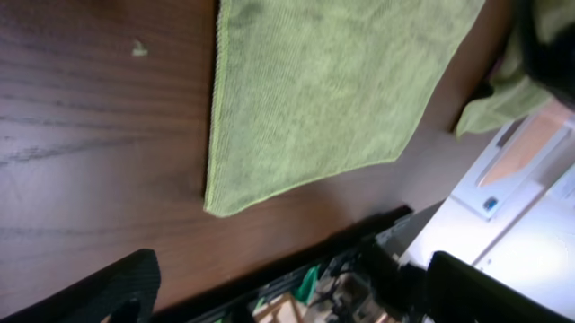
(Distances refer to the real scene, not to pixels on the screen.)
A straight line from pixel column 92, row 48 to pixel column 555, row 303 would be 373.7 cm long.
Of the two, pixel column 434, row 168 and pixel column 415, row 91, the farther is pixel column 434, row 168.
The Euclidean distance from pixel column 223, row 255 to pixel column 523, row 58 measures 29.9 cm.
